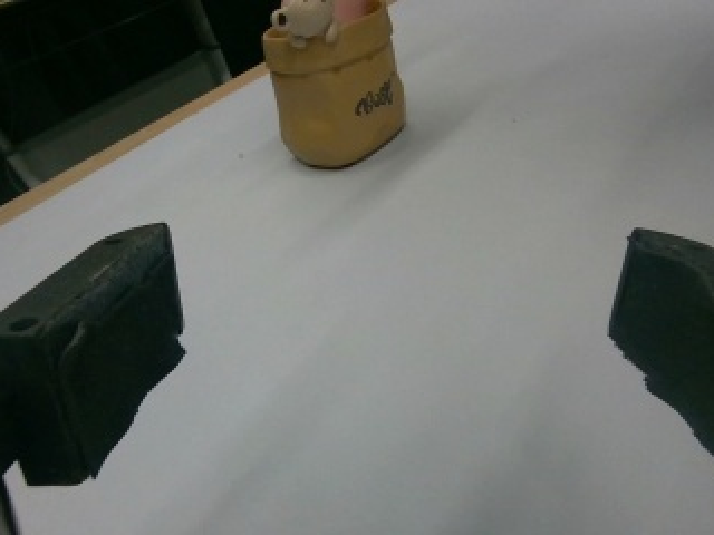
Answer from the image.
> Work out how far the surface at (585,484) is from the camera's viewpoint. Answer in metres. Tell me briefly.
0.134 metres or so.
> Estimate the distance between the camera and the cup located at (335,101). Answer in metres. Tell me briefly.
It's roughly 0.275 metres from the lens.
> Is the surface at (315,246) further back in the scene than the surface at (623,409)? (yes/no)
Yes
> Distance, the surface at (623,409) to the cup located at (335,101)? Answer in metres. Tell me briefly.
Roughly 0.210 metres in a straight line.
> Which is the more faraway one, the surface at (335,498) or the surface at (538,331)? Tell me briefly.
That would be the surface at (538,331).
